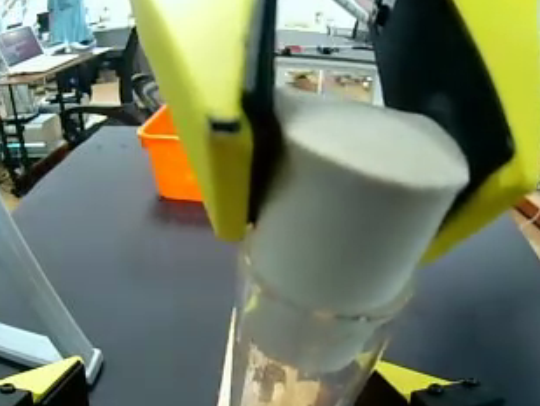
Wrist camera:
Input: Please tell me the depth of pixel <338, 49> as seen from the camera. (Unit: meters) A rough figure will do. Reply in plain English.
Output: It's about 1.85 m away.
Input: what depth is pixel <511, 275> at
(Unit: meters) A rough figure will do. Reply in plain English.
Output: Pixel <511, 275> sits about 0.36 m away.
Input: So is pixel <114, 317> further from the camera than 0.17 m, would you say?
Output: Yes.
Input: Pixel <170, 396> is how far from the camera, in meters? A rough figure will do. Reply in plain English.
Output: Maybe 0.22 m.
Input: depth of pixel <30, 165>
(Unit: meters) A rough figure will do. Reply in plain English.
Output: Somewhere near 1.97 m.
